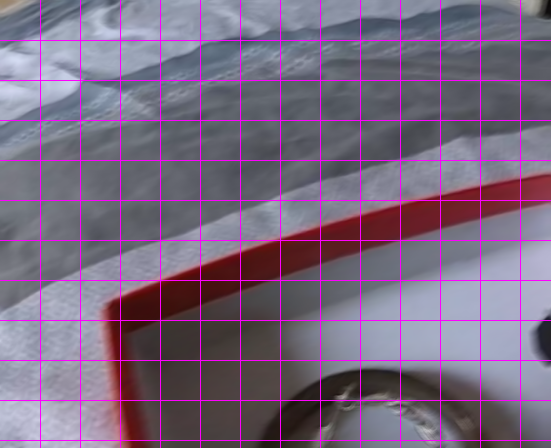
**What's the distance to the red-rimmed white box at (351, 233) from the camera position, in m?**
About 0.159 m.

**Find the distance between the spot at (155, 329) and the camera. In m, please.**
Roughly 0.152 m.

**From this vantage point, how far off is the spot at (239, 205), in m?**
I'd say 0.226 m.

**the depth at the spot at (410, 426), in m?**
The camera is 0.138 m from the spot at (410, 426).

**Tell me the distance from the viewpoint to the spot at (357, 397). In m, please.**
Close to 0.146 m.

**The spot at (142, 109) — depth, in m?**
Somewhere near 0.332 m.

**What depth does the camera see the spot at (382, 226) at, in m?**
Roughly 0.162 m.

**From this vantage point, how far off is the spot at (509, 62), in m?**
0.371 m or so.

